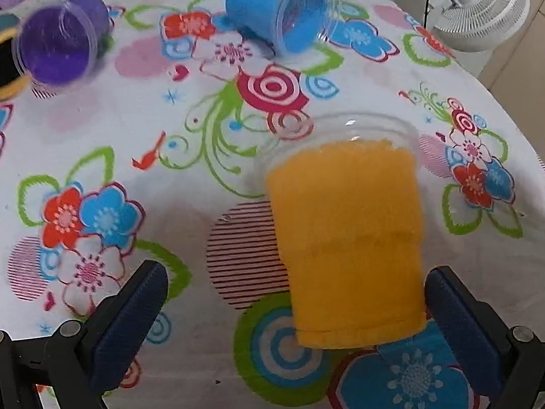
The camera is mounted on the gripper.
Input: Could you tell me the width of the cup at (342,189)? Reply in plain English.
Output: The cup at (342,189) measures 57 millimetres across.
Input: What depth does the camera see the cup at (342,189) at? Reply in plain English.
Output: Along the camera's viewing axis, the cup at (342,189) is 107 millimetres out.
